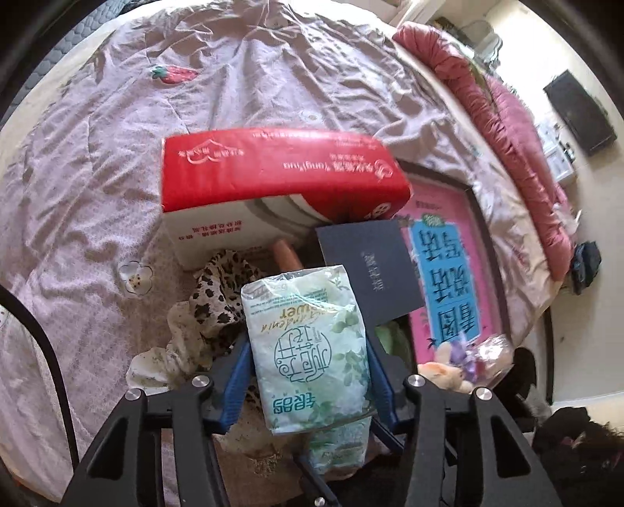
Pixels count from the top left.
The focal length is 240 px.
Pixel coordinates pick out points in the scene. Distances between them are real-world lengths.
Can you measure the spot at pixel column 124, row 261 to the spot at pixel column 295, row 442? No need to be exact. 0.20 m
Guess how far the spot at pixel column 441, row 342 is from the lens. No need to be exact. 0.24 m
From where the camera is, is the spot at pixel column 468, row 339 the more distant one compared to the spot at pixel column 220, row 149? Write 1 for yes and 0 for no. 1
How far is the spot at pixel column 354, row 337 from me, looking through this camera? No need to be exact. 0.10 m
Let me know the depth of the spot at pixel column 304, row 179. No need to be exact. 0.14 m
